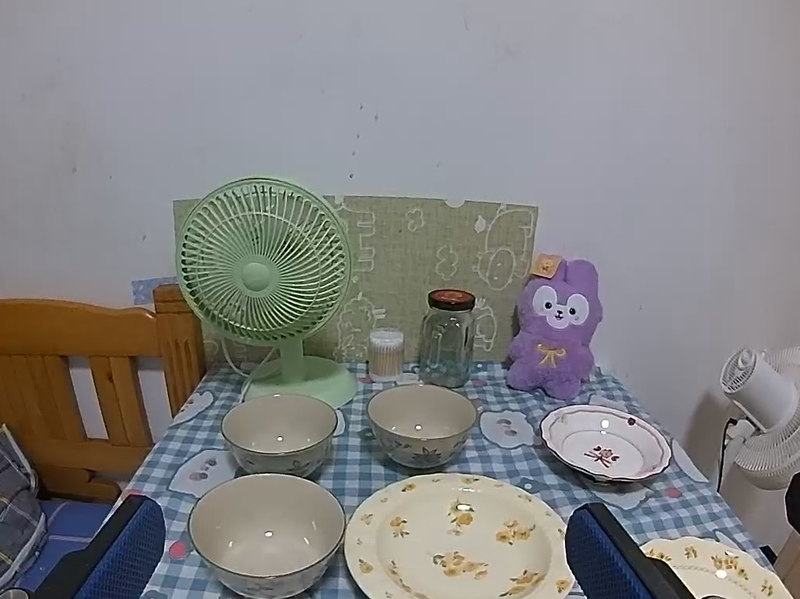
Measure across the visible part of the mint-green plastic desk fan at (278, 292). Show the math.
True size ≈ 20.3 cm
Endpoints: (185, 297), (346, 289)
Apparent size = sqrt((346 - 185)^2 + (297 - 289)^2) = 161 px
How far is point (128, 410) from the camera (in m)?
0.844
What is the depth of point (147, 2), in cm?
57.2
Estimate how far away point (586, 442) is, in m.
0.581
